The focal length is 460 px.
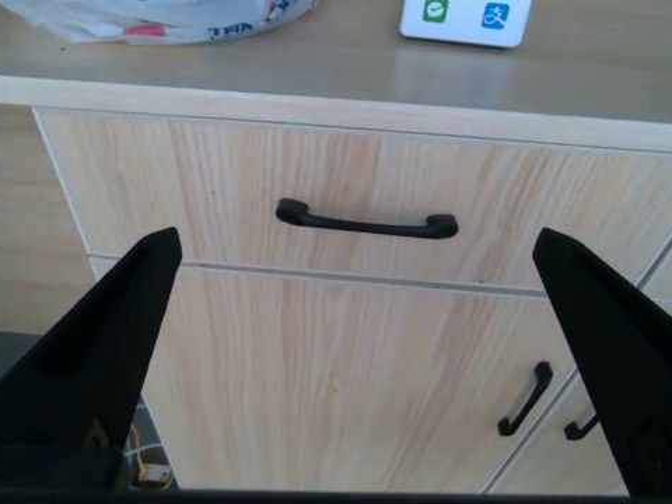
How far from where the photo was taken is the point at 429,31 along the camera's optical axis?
349 mm

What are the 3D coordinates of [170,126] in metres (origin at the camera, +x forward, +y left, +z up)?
(0.279, 0.100, 0.076)

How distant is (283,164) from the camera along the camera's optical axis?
0.294 m

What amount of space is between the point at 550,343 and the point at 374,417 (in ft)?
0.659

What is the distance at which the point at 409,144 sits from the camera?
0.279 meters

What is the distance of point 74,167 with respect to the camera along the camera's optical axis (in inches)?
12.06

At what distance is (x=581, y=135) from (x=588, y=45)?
14.9cm

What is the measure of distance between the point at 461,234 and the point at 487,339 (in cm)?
12.3

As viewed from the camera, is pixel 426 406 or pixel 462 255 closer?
pixel 462 255

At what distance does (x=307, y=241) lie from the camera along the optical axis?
334 mm

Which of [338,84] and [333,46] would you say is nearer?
[338,84]

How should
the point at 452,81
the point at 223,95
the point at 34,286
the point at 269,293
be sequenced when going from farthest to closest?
the point at 34,286, the point at 269,293, the point at 452,81, the point at 223,95

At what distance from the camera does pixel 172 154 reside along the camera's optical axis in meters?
0.294

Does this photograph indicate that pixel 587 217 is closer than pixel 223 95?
No

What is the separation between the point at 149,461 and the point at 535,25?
1.070m

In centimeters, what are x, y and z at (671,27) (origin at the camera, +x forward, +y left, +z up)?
(43.2, -30.8, 20.7)

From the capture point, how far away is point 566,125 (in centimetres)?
27.1

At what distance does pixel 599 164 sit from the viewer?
282 millimetres

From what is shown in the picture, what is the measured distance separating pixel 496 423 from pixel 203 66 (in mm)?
439

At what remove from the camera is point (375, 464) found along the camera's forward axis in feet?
1.874

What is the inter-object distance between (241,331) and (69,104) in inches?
8.78

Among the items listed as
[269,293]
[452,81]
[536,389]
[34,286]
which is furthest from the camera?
[34,286]

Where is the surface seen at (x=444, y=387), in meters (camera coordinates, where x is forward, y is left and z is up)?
(0.449, -0.106, -0.132)
